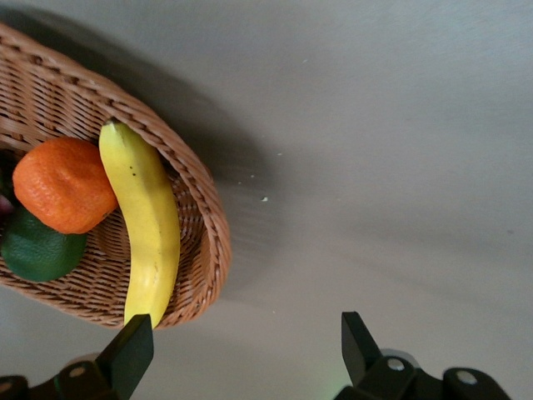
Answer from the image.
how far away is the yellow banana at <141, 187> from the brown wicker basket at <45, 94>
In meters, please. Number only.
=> 0.123
